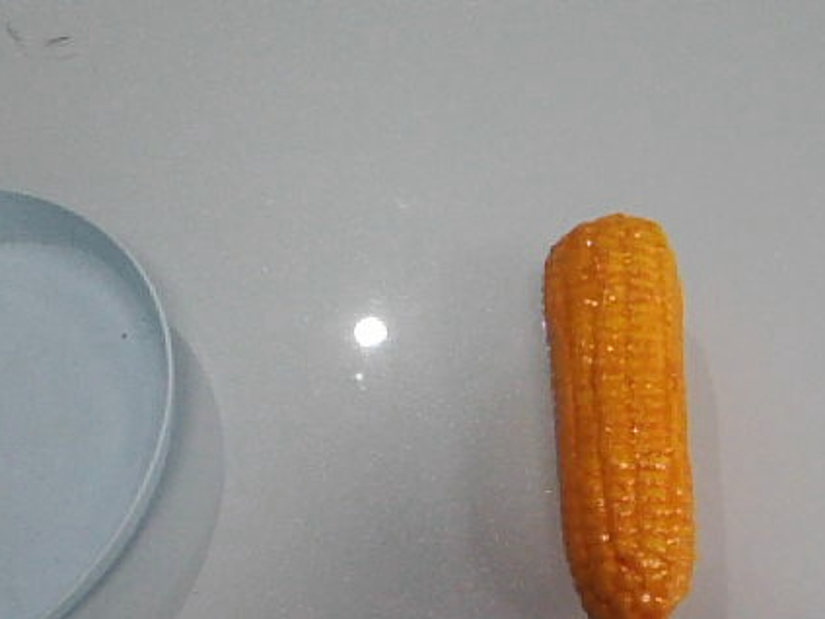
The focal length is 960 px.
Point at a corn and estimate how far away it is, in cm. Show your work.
Position in the image: (609, 273)
Edges: (557, 438), (686, 431)
Span in pixels = √((686 − 557)² + (438 − 431)²) = 129 px
Real span ≈ 3.7 cm
Distance = focal length × real span ÷ span in pixels = 960 × 3.7 ÷ 129 = 27.5 cm
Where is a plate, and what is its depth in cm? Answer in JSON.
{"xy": [53, 341], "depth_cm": 34.0}
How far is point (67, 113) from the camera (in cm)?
38.4
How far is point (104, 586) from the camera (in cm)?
30.6
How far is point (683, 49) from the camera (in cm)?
37.9
